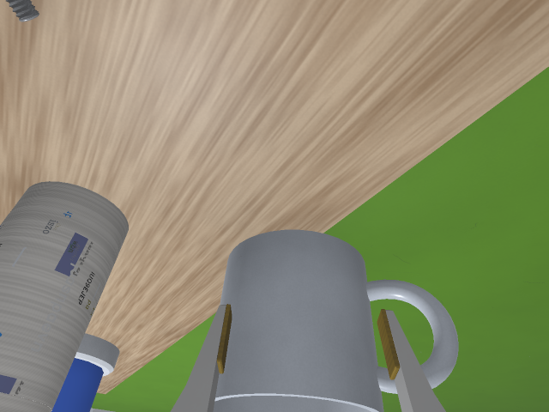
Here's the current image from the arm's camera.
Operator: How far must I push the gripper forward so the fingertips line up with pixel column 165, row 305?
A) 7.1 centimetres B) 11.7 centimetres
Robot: A) 7.1 centimetres
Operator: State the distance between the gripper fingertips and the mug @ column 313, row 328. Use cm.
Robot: 0.9 centimetres
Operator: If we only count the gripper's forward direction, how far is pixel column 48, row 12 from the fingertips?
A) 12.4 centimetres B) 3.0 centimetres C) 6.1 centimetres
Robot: B) 3.0 centimetres
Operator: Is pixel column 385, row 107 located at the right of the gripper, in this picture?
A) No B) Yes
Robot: B) Yes
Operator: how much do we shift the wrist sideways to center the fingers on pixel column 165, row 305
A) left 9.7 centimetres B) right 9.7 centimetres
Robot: A) left 9.7 centimetres
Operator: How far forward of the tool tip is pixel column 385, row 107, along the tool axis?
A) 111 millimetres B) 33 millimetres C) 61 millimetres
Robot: B) 33 millimetres
